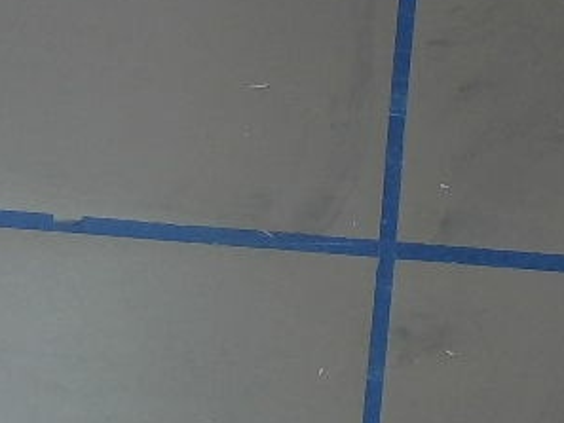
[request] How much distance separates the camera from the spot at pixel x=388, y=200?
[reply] approximately 19.6 in
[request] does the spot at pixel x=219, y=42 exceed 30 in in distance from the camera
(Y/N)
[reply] N
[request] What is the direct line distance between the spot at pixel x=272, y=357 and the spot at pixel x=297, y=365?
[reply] approximately 0.6 in
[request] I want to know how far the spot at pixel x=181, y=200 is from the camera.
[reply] approximately 19.8 in
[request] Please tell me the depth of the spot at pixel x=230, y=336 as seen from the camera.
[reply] approximately 19.7 in
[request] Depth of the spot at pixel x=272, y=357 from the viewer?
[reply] approximately 19.7 in
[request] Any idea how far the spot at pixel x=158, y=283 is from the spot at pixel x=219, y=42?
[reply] approximately 5.5 in
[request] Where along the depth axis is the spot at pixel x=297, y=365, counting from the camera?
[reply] approximately 19.7 in
